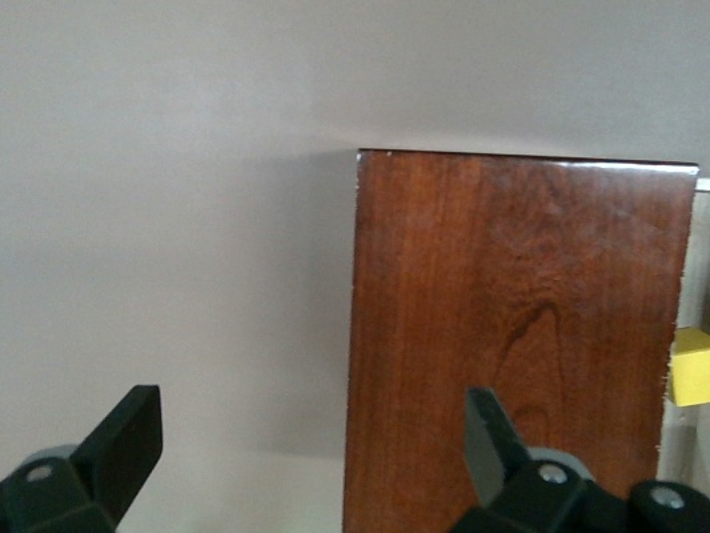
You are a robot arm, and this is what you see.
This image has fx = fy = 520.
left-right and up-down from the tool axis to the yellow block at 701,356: right 31.7 centimetres, down 8.0 centimetres
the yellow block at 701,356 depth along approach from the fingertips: 27.1 centimetres
